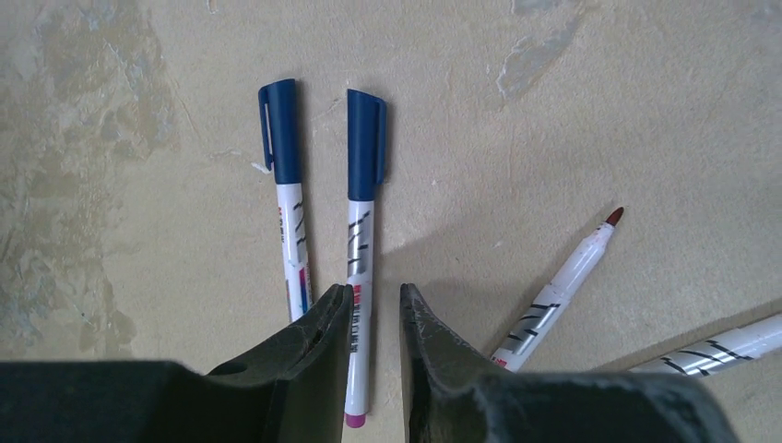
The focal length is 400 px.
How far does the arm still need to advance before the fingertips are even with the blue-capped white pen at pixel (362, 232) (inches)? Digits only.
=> 0.9
